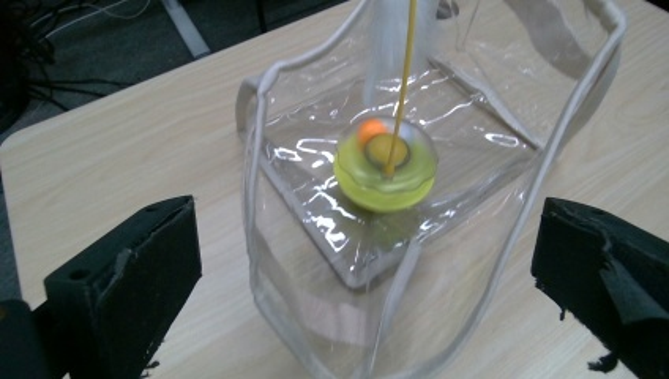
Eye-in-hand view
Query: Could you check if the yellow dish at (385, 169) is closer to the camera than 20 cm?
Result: No
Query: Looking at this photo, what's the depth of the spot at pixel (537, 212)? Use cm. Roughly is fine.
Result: 32 cm
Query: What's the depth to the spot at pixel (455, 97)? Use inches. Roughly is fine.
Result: 15 in
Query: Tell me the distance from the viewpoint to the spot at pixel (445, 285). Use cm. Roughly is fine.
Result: 28 cm
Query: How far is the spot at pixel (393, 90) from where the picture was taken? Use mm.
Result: 392 mm
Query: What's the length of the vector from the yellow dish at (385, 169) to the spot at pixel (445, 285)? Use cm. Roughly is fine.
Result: 11 cm
